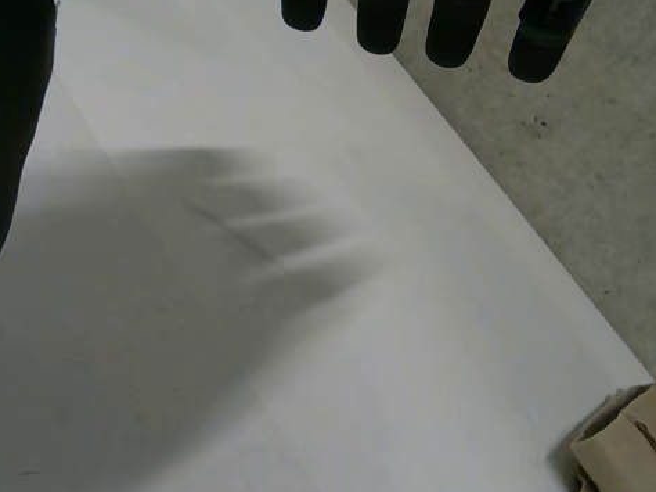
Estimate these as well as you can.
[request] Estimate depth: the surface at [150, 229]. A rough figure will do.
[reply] 17 cm
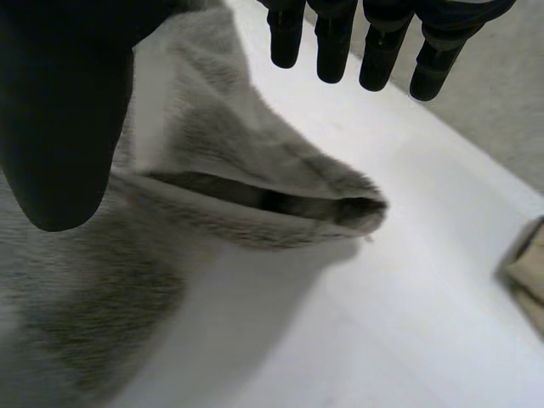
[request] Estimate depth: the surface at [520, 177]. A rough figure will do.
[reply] 57 cm
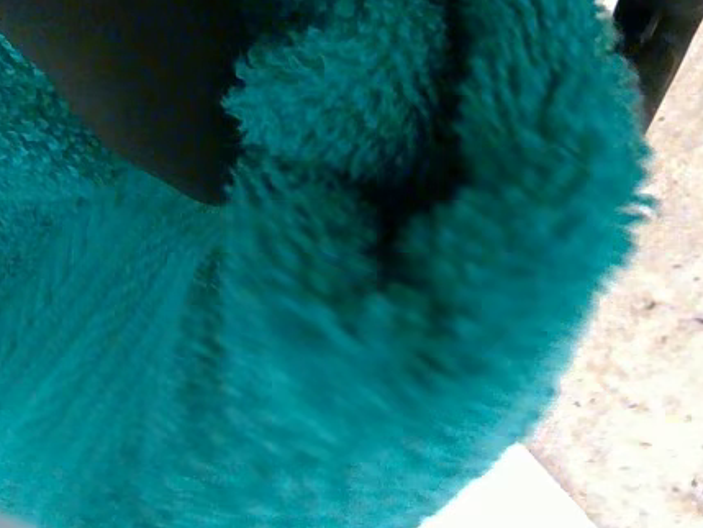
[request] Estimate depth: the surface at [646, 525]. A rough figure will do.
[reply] 47 cm
